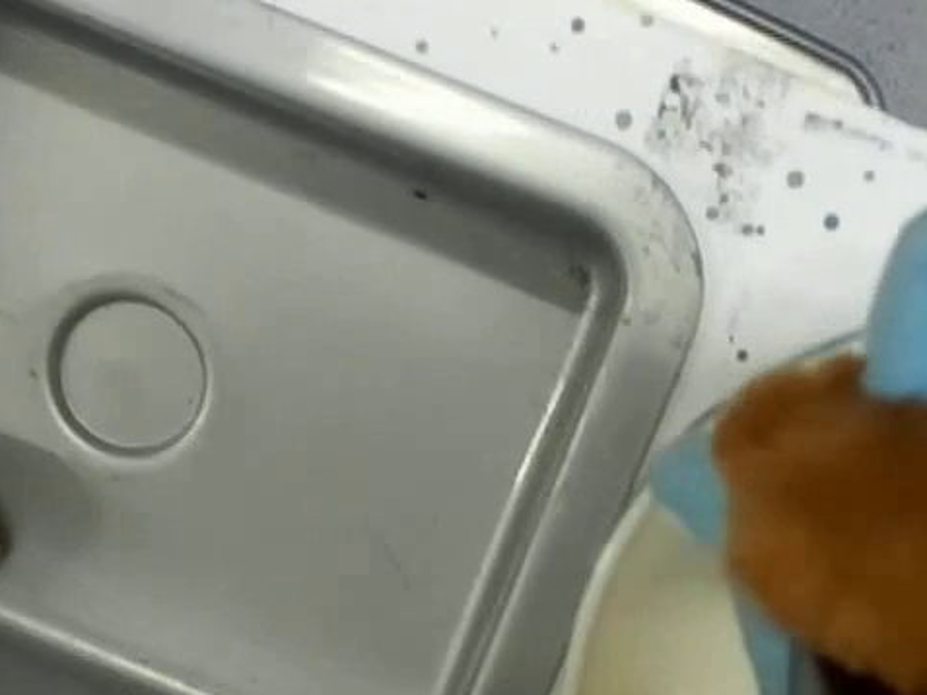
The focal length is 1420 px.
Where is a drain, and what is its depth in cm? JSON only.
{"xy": [127, 379], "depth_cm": 35.6}
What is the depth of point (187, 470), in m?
0.358
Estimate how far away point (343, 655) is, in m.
0.362
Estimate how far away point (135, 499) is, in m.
0.361
